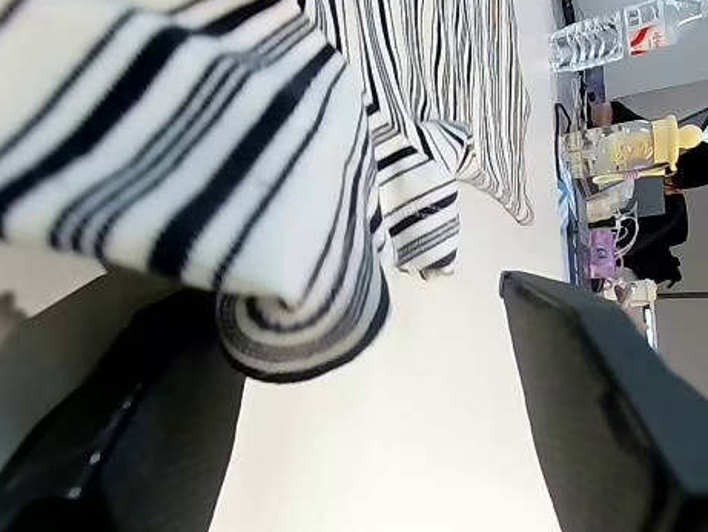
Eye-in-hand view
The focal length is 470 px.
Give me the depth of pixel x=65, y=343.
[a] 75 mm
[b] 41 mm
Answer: a
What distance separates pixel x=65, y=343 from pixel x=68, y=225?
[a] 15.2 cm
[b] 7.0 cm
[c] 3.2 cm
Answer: c
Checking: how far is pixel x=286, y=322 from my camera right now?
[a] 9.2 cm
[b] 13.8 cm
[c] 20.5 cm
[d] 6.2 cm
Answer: d
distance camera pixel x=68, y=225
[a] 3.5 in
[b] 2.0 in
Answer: b
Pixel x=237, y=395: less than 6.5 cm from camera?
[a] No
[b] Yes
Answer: a
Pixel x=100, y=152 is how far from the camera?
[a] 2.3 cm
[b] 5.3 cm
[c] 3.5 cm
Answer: b
